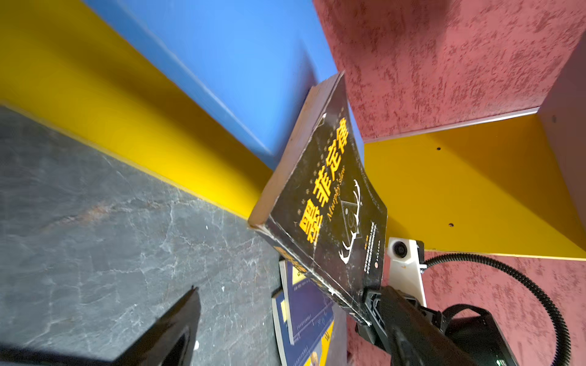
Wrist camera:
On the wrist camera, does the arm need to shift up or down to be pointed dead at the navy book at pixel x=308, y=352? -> Down
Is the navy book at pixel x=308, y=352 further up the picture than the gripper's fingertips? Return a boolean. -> False
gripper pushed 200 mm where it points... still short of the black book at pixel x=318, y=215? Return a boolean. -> False
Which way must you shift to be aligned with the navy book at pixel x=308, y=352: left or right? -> Right
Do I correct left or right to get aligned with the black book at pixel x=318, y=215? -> Right
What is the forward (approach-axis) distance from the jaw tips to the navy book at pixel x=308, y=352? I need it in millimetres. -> 154 mm
